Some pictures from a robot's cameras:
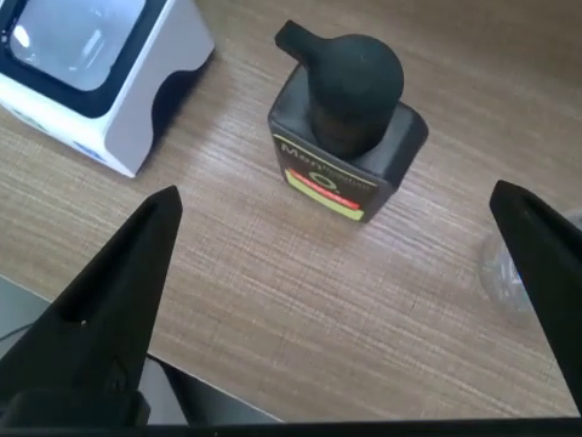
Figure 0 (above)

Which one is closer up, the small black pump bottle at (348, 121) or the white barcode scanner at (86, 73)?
small black pump bottle
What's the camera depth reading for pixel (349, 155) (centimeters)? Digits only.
15.5
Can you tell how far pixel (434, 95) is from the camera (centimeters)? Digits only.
26.2
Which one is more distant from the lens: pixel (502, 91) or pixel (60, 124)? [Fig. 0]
pixel (502, 91)
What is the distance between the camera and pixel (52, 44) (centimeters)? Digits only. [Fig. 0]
22.1
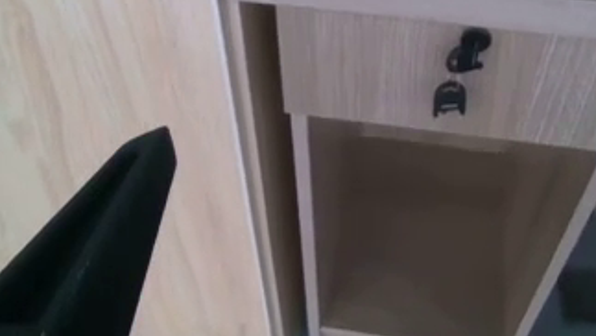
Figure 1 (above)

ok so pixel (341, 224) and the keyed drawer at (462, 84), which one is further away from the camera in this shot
pixel (341, 224)
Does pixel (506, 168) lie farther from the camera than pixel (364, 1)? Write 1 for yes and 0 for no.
1
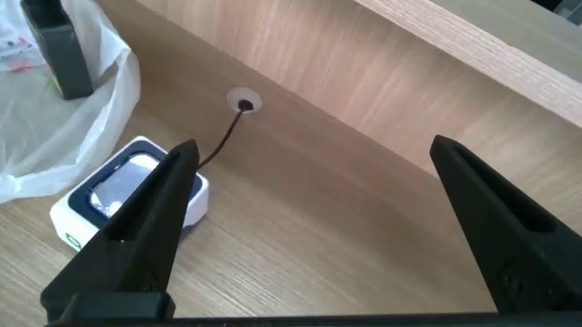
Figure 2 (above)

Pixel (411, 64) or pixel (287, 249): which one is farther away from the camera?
pixel (411, 64)
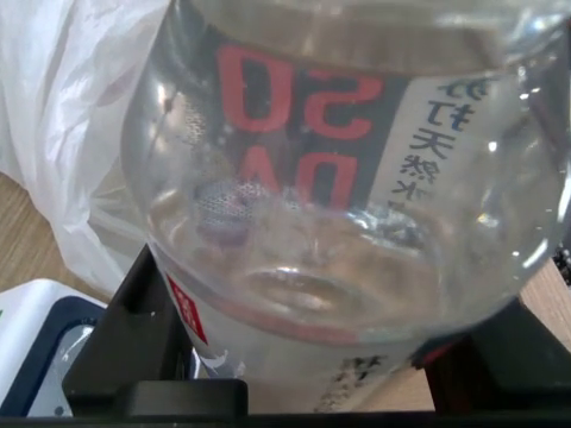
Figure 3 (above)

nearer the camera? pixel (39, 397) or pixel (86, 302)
pixel (39, 397)
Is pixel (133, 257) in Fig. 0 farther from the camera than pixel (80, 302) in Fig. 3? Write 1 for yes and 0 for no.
0
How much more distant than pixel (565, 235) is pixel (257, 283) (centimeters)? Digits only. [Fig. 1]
12.5
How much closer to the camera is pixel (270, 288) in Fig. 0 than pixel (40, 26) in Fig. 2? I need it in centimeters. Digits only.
6.1
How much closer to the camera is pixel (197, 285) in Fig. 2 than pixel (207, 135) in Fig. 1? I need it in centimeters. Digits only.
24.9
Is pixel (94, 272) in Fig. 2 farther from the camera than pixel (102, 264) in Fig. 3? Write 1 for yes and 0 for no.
0
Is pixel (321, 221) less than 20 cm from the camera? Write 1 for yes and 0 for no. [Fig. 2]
0
